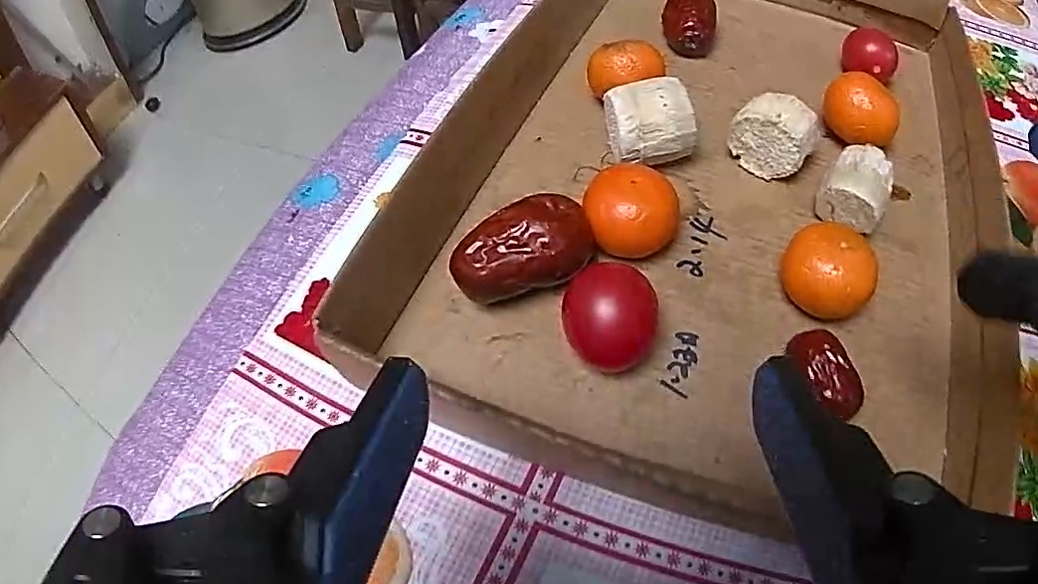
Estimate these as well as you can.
The length of the dark red date at (x=533, y=241) is about 0.048 metres.
A straight line from the dark red date at (x=533, y=241) to the box at (x=937, y=371) would be 0.150 metres long.
